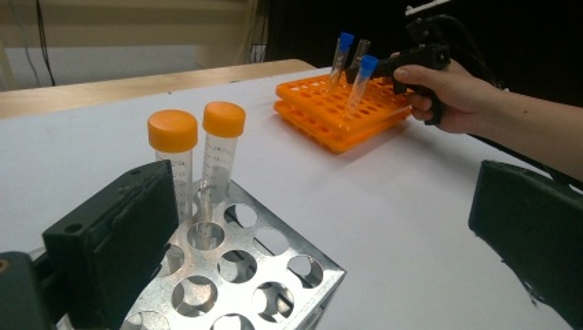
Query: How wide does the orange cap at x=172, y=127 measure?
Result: 0.8 inches
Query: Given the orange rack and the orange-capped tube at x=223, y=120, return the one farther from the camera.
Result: The orange rack
